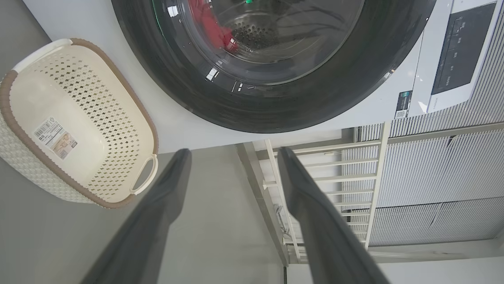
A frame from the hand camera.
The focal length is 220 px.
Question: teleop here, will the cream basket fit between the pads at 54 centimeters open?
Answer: yes

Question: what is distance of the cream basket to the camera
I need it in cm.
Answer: Estimated at 46.0 centimeters.

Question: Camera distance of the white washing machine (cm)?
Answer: I'd estimate 45.3 centimeters.

